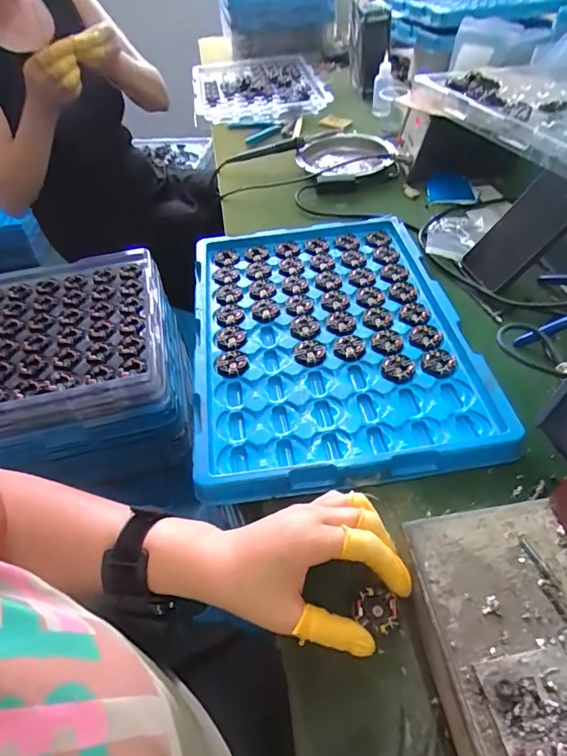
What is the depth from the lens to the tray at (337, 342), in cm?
51.7
